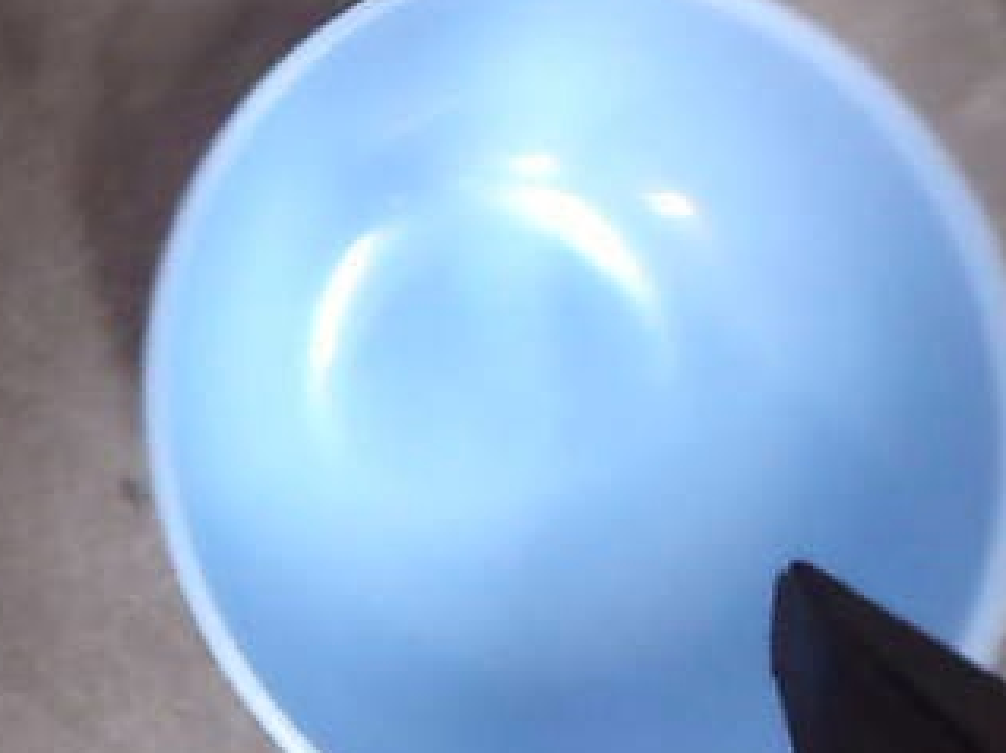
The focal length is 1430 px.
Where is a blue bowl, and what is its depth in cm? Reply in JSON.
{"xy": [583, 305], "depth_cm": 26.0}
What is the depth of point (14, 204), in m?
0.252
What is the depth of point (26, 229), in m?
0.252
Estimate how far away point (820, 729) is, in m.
0.109
